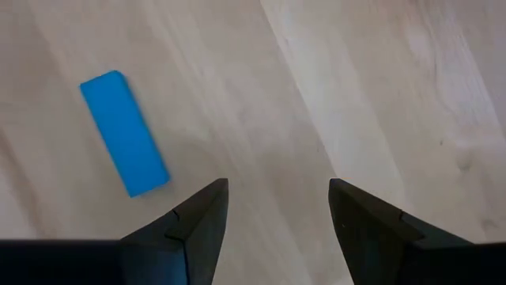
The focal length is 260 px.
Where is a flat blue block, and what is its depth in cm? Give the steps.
Pixel: (123, 144)
Opposite edges: (99, 76), (151, 189)
Apparent size = √((151 - 99)² + (189 - 76)²) = 124 px
True size ≈ 7.6 cm
Depth = focal length × true size / apparent size = 260 × 7.6 / 124 = 15.9 cm
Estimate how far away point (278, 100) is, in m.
0.18
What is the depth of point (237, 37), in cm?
17.7
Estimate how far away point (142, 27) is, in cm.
16.9
